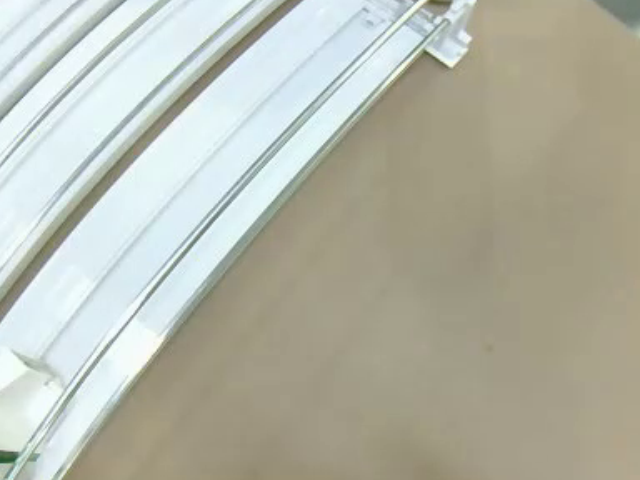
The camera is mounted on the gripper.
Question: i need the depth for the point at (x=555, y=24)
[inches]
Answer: 12.6 inches

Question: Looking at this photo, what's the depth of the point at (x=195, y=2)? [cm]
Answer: 30.1 centimeters

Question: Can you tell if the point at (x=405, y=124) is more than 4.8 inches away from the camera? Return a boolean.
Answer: true

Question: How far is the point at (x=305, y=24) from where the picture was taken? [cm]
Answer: 30.0 centimeters

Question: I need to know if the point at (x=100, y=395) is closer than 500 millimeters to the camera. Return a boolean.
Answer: true

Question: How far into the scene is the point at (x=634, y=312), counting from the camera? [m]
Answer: 0.269 meters

